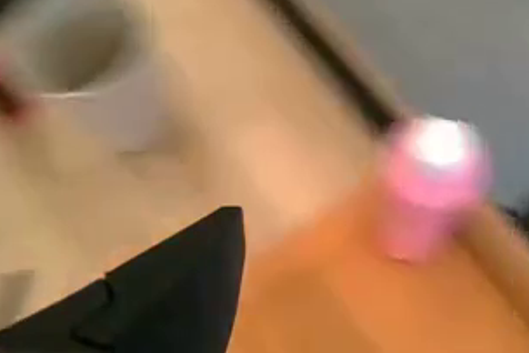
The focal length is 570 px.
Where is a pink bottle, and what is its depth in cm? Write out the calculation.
Pixel: (437, 164)
Endpoints: (387, 190), (484, 190)
Size in pixels = 484 - 387 = 97 px
Physical size ≈ 5.3 cm
Depth = focal length · physical size / size in pixels = 570 · 5.3 / 97 = 31.1 cm
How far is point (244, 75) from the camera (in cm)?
48.2
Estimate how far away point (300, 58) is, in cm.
49.0
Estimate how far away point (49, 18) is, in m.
0.366
